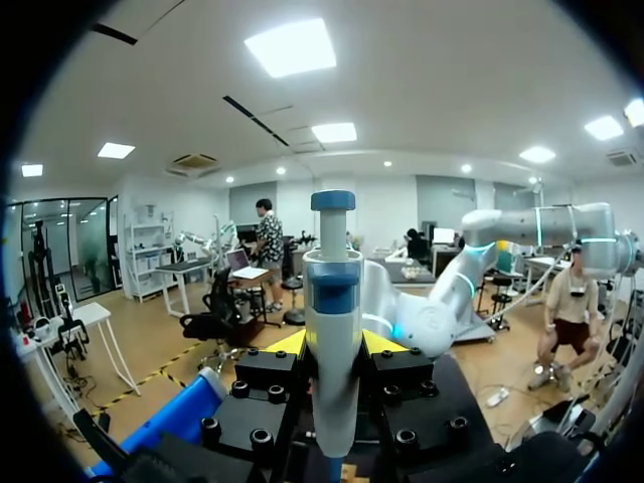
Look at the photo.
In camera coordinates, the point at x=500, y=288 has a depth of 2.18 metres.
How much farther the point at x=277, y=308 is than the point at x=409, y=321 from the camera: 2.71 metres.
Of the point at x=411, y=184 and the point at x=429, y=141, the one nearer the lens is the point at x=429, y=141.
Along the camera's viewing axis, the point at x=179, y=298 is 3.24 metres out.
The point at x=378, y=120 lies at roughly 2.41 metres from the camera.
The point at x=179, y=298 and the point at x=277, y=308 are 2.10 metres apart.
